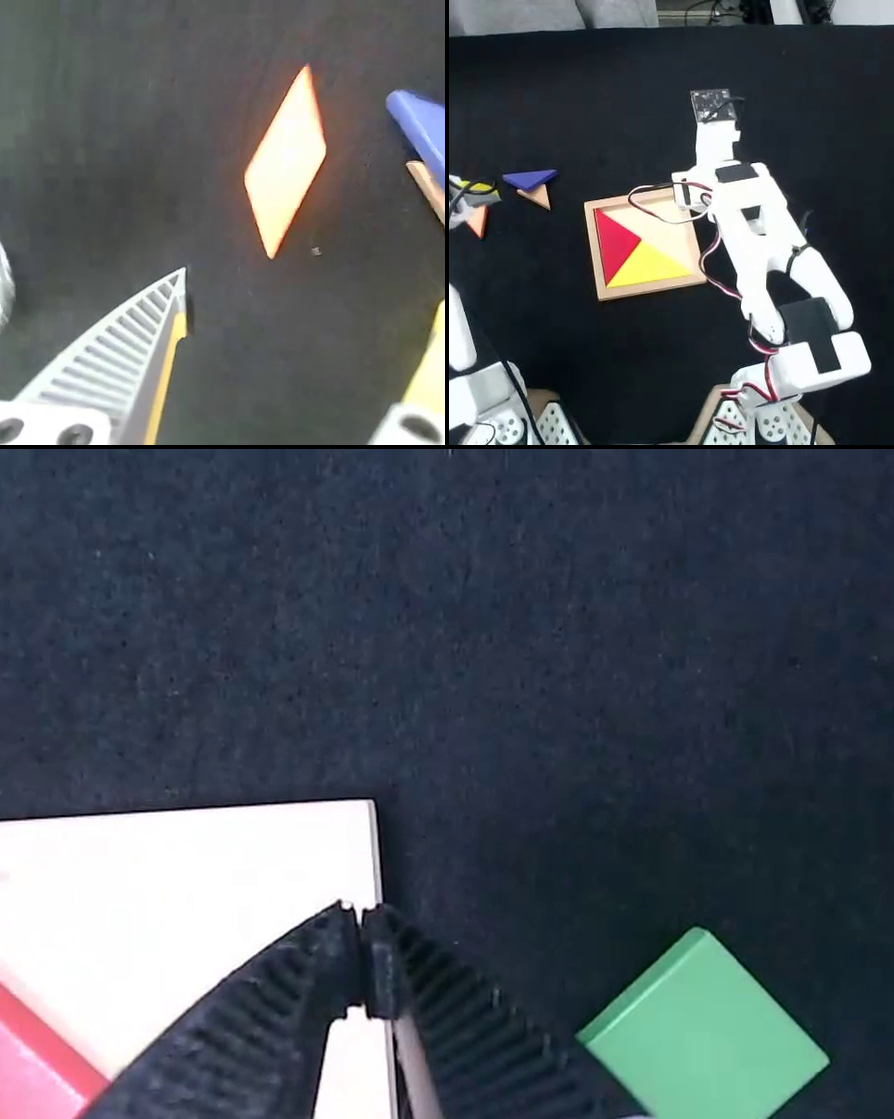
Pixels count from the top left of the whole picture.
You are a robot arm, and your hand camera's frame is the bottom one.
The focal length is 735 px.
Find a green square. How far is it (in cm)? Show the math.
Pixel: (701, 1041)
Opposite edges: (637, 978), (770, 1117)
Size in pixels = √((770 − 637)² + (1117 − 978)²) = 192 px
Physical size ≈ 3.6 cm
Distance = focal length × physical size / size in pixels = 735 × 3.6 / 192 = 13.8 cm
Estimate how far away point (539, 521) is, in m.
0.150
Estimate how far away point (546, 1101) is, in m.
0.088
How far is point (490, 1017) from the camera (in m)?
0.102
